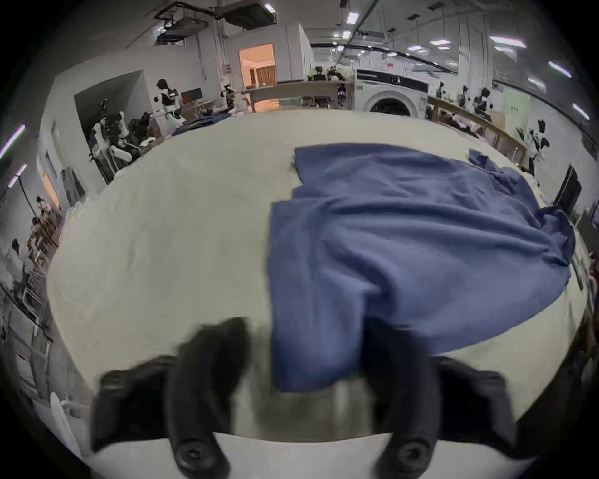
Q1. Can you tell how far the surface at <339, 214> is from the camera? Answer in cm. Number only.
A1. 21.9

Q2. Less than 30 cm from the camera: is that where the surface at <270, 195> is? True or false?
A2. true

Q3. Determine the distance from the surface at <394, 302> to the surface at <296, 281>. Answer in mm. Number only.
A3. 94

